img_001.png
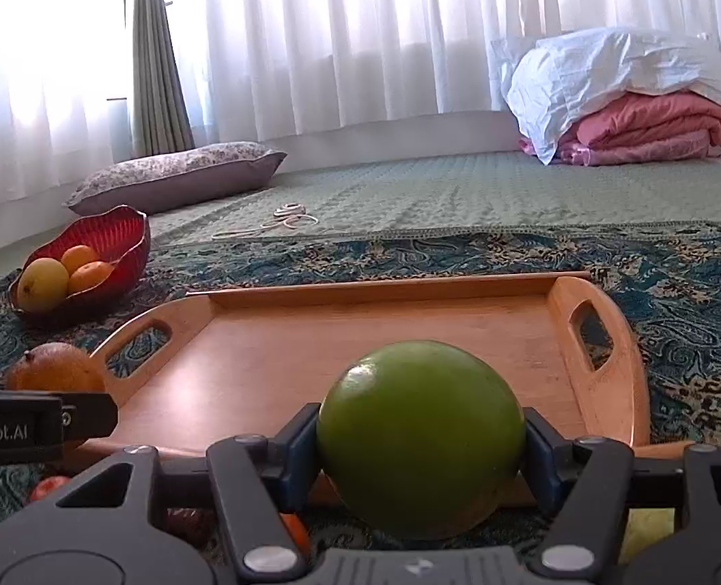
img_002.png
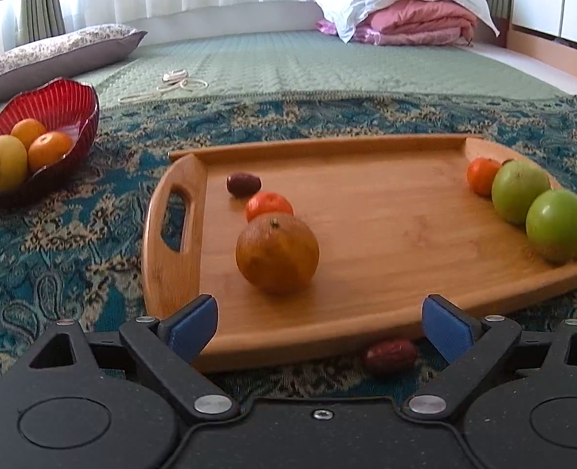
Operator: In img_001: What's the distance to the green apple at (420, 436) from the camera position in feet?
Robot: 0.4 feet.
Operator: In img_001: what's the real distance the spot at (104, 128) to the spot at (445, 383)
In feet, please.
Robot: 6.2 feet.
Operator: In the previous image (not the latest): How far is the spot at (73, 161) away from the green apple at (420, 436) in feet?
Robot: 5.7 feet.
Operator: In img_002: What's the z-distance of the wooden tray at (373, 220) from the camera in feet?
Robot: 1.0 feet.
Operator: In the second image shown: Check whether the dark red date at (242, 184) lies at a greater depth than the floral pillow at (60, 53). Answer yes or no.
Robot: No.
